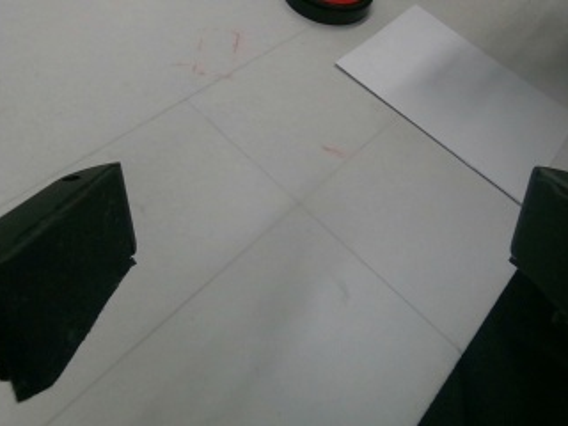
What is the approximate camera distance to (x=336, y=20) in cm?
27.4

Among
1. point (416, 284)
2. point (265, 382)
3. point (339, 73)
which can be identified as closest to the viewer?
point (265, 382)

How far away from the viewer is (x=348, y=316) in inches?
7.06

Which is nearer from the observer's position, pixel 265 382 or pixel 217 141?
pixel 265 382

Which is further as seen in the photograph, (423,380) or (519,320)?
(519,320)

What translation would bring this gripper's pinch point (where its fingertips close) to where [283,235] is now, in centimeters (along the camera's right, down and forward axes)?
(-0.9, 1.6, 8.7)

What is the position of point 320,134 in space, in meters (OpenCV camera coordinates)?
(0.022, -0.047, 0.228)

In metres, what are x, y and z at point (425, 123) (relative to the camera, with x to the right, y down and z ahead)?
(0.090, -0.057, 0.243)

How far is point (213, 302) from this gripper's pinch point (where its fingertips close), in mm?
89

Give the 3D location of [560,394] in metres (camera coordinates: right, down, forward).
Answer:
(0.131, 0.086, 0.176)

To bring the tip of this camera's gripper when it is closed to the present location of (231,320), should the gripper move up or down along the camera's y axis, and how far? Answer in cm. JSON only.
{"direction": "down", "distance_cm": 5.2}

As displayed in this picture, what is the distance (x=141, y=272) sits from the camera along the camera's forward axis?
0.176 m

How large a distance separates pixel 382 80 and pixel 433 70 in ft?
0.145

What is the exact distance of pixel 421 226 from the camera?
20.8 centimetres

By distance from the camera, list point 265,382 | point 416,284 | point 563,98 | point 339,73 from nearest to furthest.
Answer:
point 265,382 < point 416,284 < point 339,73 < point 563,98

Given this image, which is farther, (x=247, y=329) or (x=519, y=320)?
(x=519, y=320)

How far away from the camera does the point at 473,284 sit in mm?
196

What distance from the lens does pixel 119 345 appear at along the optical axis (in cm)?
16.0

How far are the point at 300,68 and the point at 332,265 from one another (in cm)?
13.6

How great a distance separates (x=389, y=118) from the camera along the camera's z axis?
242 millimetres

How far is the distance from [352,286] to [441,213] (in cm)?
7.1

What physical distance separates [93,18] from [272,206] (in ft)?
0.564

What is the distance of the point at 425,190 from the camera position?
21.9cm

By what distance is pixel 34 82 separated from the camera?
21.6 cm

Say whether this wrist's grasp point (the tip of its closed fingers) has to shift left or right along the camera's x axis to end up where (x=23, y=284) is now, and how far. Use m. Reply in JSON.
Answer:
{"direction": "left", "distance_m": 0.047}

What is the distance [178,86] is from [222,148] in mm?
51

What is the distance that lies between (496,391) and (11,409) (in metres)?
0.200
